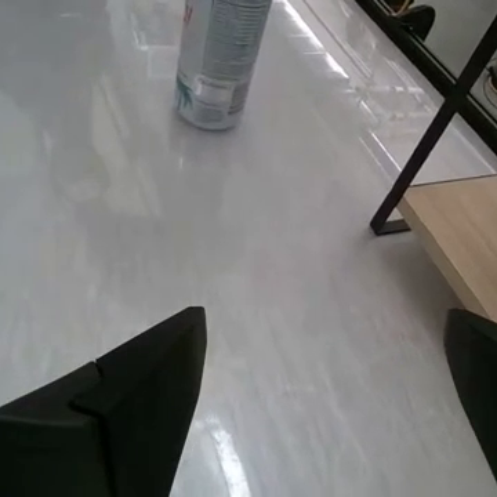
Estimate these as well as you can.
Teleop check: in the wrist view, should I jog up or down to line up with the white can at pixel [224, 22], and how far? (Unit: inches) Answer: Up: 4 in
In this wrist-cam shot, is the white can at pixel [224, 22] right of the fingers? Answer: No
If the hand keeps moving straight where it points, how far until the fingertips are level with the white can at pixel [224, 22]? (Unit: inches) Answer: 10 in
